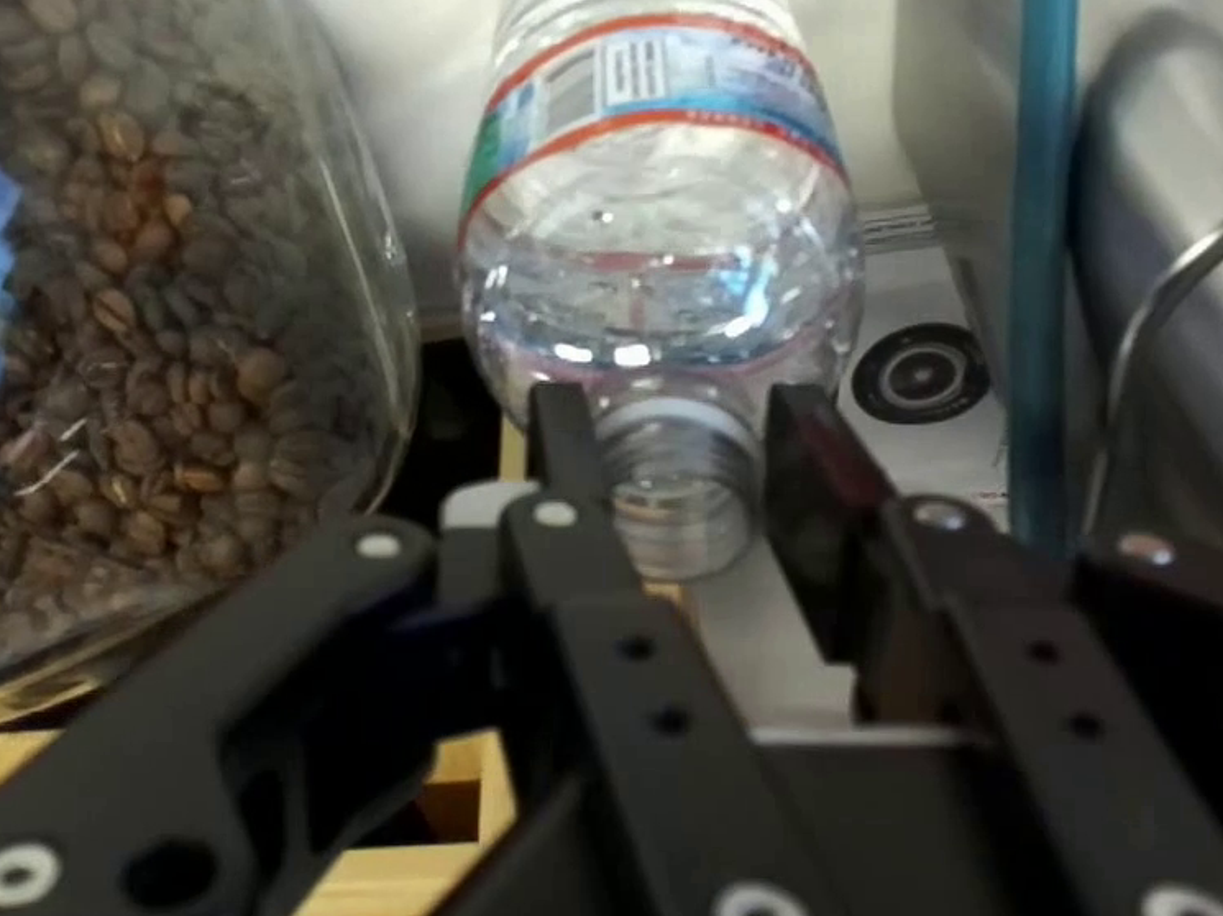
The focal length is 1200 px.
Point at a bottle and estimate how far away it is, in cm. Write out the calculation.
Location: (660, 229)
Edges: (459, 264), (838, 155)
Size in the image = √((838 - 459)² + (264 - 155)²) = 394 px
Real size ≈ 6.3 cm
Distance from the camera = focal length × real size / size in the image = 1200 × 6.3 / 394 = 19.2 cm
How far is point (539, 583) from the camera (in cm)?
11.2
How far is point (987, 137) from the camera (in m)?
0.247
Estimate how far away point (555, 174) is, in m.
0.191
